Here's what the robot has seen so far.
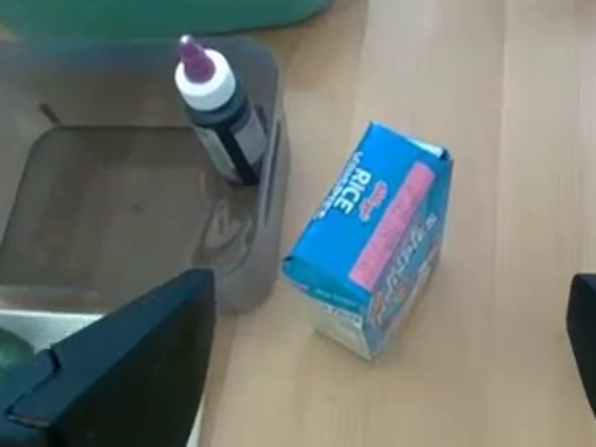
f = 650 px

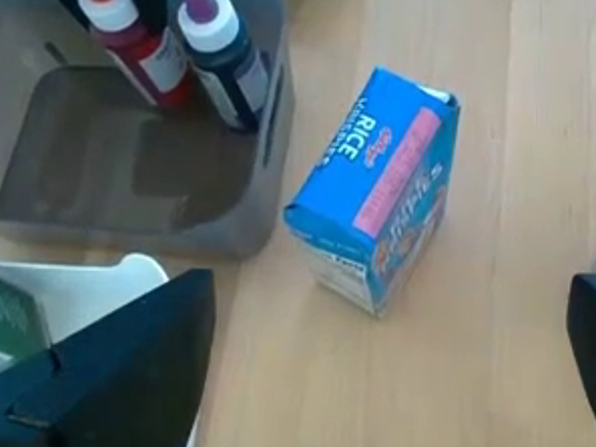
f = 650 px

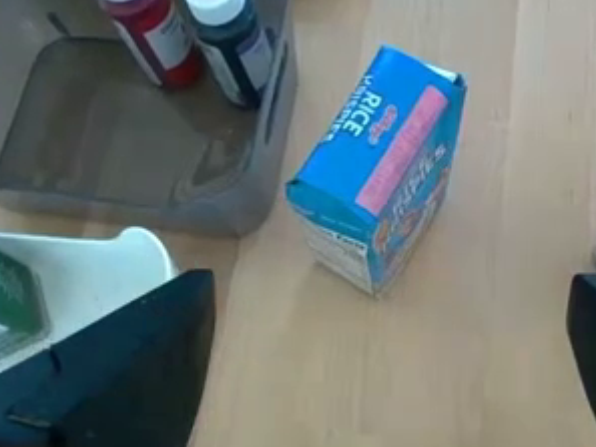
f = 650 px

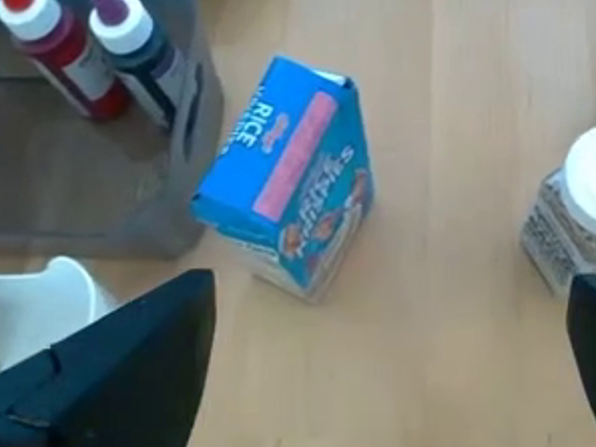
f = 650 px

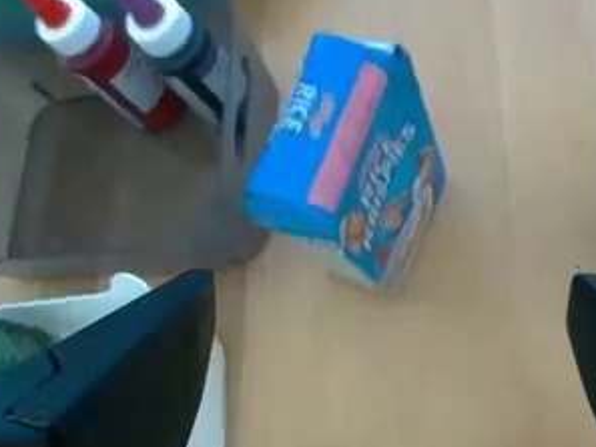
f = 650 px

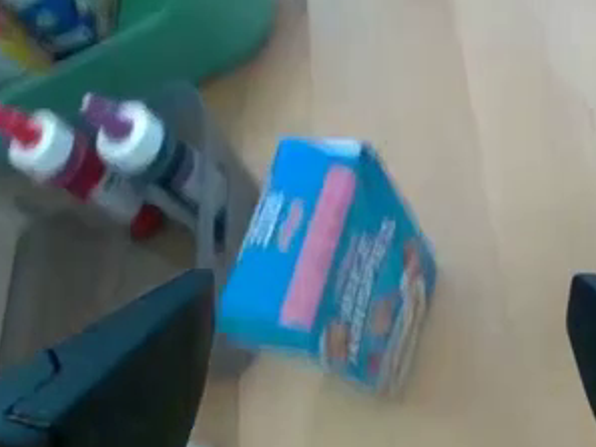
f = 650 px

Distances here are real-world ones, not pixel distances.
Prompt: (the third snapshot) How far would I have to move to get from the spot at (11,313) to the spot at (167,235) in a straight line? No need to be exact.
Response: About 90 mm

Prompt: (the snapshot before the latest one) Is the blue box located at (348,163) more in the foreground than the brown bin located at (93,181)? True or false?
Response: True

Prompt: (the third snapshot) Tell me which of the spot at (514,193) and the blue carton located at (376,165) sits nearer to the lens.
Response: The blue carton located at (376,165)

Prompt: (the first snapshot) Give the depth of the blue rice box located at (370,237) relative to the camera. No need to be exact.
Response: About 245 mm

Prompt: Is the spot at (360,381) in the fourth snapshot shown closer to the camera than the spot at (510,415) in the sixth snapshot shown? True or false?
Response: False

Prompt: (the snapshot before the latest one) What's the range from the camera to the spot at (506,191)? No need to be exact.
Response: About 324 mm

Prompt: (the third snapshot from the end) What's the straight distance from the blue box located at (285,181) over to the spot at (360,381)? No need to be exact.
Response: About 139 mm

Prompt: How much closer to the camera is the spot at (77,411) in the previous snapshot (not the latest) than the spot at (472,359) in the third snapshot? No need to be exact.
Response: 266 mm

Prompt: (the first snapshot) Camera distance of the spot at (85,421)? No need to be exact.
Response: About 66 mm

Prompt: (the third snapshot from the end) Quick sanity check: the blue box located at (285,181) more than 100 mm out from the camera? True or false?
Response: True

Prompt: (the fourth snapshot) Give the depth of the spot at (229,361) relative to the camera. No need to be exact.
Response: About 353 mm

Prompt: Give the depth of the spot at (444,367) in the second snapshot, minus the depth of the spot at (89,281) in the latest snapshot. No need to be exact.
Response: -71 mm

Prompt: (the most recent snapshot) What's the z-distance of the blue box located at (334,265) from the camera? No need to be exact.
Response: About 216 mm

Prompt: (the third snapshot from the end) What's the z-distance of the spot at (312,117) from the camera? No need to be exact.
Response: About 249 mm

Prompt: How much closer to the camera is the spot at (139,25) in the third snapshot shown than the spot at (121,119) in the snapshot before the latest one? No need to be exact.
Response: 77 mm

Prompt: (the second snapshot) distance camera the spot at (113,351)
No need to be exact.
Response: About 77 mm

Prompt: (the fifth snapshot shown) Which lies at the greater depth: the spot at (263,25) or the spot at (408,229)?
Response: The spot at (263,25)

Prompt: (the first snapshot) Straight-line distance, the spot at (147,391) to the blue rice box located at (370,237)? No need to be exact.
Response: About 171 mm

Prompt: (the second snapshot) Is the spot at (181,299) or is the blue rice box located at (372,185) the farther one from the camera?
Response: The blue rice box located at (372,185)

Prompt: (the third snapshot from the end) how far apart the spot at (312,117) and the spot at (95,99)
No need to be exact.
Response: About 194 mm

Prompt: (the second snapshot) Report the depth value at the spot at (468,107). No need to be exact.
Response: About 381 mm

